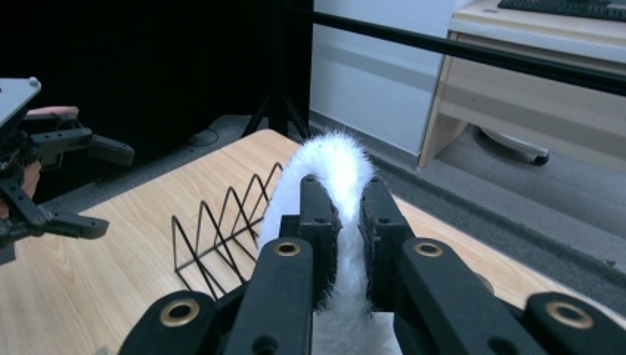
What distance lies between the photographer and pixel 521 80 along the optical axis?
1174mm

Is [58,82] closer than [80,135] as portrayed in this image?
No

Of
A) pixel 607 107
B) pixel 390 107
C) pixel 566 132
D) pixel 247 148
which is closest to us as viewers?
pixel 247 148

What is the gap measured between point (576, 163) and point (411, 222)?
5.543 feet

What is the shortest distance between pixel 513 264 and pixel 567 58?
36.29 inches

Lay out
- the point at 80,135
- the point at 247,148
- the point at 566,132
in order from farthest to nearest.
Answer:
the point at 566,132 → the point at 247,148 → the point at 80,135

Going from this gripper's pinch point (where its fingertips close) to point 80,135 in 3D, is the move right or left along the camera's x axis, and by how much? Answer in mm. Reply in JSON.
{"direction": "left", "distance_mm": 234}

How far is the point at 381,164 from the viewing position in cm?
169.0

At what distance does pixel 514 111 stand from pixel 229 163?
3.750 ft

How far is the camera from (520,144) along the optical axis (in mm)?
1648

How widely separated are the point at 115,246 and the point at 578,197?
182.0 cm

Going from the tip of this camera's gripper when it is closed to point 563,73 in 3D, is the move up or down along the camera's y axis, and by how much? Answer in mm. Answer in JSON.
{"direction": "up", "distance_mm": 276}

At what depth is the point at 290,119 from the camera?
66.70 inches

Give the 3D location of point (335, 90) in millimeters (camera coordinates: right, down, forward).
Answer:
(135, -487, 1789)

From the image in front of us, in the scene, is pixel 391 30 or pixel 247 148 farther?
pixel 391 30

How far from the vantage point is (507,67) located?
0.897 metres

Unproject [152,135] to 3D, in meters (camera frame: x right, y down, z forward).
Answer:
(-0.798, -0.216, 1.603)

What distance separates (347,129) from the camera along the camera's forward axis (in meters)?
1.856

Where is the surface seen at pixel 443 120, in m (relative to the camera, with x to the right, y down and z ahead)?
(0.648, -0.283, 1.569)

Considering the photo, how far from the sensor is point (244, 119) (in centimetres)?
208.5

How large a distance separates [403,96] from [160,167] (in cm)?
129.3

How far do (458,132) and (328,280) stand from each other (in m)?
1.987

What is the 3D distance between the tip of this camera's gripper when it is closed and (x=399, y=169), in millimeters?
1594

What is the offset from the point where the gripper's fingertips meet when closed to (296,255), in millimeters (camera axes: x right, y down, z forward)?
(-12, 8, -46)

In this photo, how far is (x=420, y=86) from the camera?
1.434 meters

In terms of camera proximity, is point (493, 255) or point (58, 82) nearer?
point (493, 255)

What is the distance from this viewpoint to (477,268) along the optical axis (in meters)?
0.469
